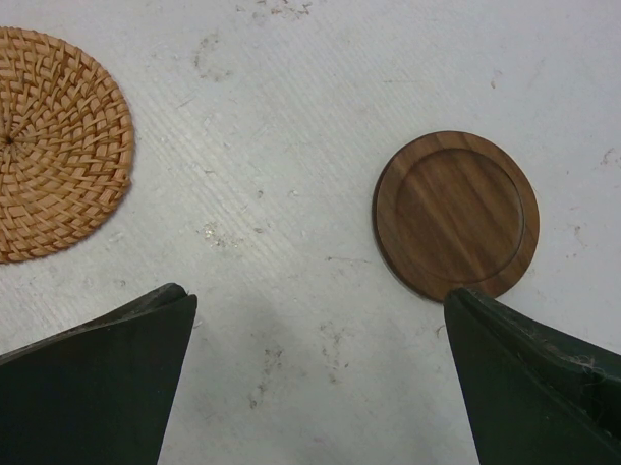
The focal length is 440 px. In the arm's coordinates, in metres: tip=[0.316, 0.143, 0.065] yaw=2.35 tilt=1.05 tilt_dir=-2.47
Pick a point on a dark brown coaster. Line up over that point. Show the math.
Dark brown coaster: pixel (456, 209)
Where the gripper would land: (296, 303)
Error right in the picture ≈ 0.080 m
Error up in the picture ≈ 0.047 m
Picture right, in the arm's axes = (cos(yaw), sin(yaw)) = (cos(2.35), sin(2.35)) = (-0.703, 0.711)
Picture up, in the arm's axes = (-sin(yaw), cos(yaw)) = (-0.711, -0.703)
Move = error right * picture right + error up * picture up = 0.080 * (-0.703, 0.711) + 0.047 * (-0.711, -0.703) = (-0.090, 0.024) m
Target = tip + move = (0.316, 0.143) + (-0.090, 0.024) = (0.226, 0.167) m
Length of the move = sqrt((-0.090)^2 + 0.024^2) = 0.093 m
Lined up to begin with (within 0.02 m)? 0.093 >= 0.02, so no
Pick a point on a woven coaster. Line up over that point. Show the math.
Woven coaster: pixel (15, 129)
Where the gripper would land: (296, 303)
Error right in the picture ≈ -0.126 m
Error up in the picture ≈ 0.075 m
Picture right, in the arm's axes = (cos(yaw), sin(yaw)) = (cos(2.35), sin(2.35)) = (-0.703, 0.711)
Picture up, in the arm's axes = (-sin(yaw), cos(yaw)) = (-0.711, -0.703)
Move = error right * picture right + error up * picture up = -0.126 * (-0.703, 0.711) + 0.075 * (-0.711, -0.703) = (0.035, -0.142) m
Target = tip + move = (0.316, 0.143) + (0.035, -0.142) = (0.351, 0.001) m
Length of the move = sqrt(0.035^2 + (-0.142)^2) = 0.146 m
Lined up to begin with (within 0.02 m)? 0.146 >= 0.02, so no
